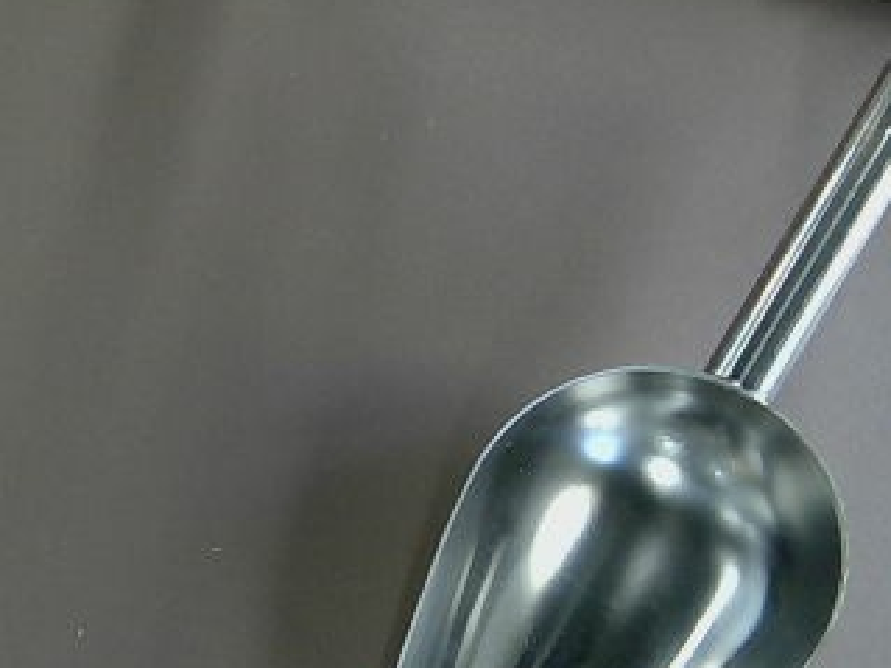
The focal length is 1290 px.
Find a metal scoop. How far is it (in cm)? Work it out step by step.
Position in the image: (632, 591)
Opposite edges: (545, 395), (842, 544)
Span in the image = √((842 - 545)² + (544 - 395)²) = 332 px
Real span ≈ 8.1 cm
Distance = focal length · real span / span in the image = 1290 · 8.1 / 332 = 31.5 cm
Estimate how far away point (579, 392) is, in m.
0.321
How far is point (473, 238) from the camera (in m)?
0.368
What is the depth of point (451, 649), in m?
0.330
